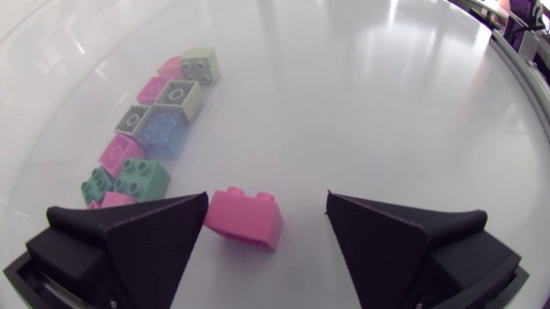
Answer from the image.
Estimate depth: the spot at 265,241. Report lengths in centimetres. The camera is 8.9 centimetres from the spot at 265,241.
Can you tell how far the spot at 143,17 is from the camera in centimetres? The spot at 143,17 sits about 44.3 centimetres away.
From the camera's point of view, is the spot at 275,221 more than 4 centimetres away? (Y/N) Y
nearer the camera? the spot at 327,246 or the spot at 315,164 Pretty sure it's the spot at 327,246.
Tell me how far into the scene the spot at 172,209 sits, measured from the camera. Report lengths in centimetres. It's 6.4 centimetres away.
